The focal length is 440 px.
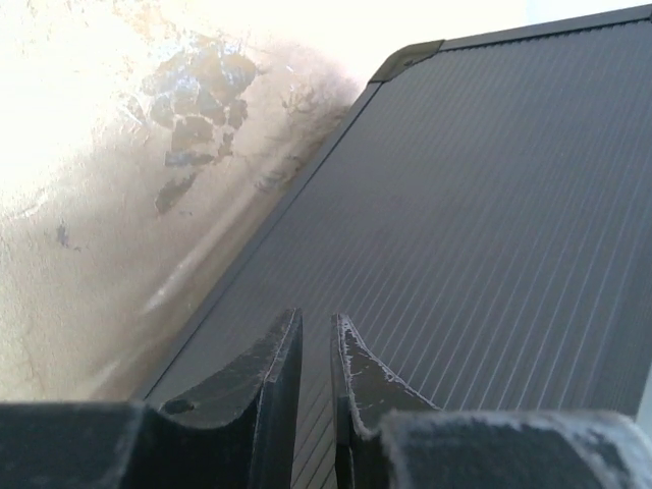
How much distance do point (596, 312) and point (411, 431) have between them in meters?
0.15

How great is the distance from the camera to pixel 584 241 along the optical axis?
0.17 meters

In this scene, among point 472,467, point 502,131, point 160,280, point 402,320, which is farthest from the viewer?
point 160,280

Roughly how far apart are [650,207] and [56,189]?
269mm

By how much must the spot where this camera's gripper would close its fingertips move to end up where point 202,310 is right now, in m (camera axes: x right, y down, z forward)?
(-0.075, 0.016, 0.130)

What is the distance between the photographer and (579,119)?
0.21m

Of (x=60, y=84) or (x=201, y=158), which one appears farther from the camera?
(x=201, y=158)

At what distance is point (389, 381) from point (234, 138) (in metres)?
0.24

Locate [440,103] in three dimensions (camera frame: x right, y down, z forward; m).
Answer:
(0.072, -0.089, 0.275)

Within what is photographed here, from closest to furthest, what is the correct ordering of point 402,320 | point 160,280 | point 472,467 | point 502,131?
point 472,467, point 402,320, point 502,131, point 160,280

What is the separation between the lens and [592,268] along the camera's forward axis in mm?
165

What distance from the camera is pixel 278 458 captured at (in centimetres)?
8.7

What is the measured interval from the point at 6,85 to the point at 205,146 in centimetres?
10.6

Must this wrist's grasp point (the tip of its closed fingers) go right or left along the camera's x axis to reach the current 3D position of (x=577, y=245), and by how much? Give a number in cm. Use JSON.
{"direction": "right", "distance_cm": 10.4}

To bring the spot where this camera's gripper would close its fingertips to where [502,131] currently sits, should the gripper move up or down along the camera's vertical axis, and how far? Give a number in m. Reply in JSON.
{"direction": "up", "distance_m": 0.085}

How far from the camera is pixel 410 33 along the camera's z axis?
1.359 ft

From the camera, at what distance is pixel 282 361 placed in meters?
0.10

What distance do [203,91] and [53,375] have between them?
18.4 cm

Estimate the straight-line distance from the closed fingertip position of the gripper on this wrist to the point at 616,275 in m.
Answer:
0.11

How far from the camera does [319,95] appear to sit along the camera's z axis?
34.5cm

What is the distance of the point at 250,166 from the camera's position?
31.0cm

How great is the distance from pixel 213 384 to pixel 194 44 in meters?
0.24

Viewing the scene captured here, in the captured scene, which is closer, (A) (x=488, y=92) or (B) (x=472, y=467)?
(B) (x=472, y=467)

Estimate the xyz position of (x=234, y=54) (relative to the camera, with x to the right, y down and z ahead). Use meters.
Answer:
(-0.058, -0.122, 0.282)

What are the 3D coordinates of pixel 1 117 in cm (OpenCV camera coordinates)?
(-14.7, -5.8, 20.2)

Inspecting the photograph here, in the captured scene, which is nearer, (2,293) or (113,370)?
(2,293)

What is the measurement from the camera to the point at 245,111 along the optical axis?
29.8cm
